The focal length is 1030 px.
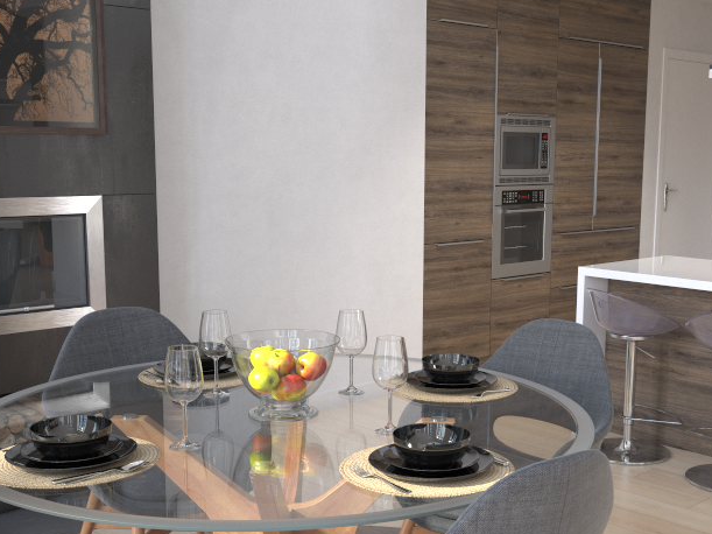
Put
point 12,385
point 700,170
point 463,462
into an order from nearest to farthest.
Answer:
point 463,462, point 12,385, point 700,170

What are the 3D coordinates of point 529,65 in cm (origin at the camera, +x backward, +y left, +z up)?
(-640, -108, 124)

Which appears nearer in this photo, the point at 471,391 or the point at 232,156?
the point at 471,391

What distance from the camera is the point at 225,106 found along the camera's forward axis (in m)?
4.95

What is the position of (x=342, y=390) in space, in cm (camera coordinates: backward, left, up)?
(-276, 4, -33)

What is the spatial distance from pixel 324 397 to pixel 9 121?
1.92 meters

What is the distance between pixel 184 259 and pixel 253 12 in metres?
1.22

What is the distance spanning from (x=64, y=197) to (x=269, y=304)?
1382 mm

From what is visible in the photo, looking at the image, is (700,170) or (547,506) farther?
(700,170)

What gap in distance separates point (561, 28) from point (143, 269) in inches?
136

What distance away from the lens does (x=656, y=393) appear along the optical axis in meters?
4.88

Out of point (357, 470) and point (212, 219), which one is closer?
point (357, 470)

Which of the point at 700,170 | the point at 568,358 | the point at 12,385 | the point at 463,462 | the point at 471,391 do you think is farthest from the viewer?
the point at 700,170

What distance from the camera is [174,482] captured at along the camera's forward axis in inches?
80.2

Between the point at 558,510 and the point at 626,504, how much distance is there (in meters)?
2.45

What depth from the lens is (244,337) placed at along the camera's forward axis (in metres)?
2.60

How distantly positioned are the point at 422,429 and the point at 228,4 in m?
3.24

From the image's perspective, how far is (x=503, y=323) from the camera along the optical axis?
6470 millimetres

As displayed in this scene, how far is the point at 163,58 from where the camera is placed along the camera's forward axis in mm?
4721

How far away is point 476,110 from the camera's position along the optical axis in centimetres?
611

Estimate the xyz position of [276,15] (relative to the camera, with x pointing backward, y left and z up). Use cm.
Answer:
(-510, 38, 121)

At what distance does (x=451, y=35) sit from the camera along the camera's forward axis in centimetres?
591

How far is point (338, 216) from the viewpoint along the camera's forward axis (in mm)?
5477
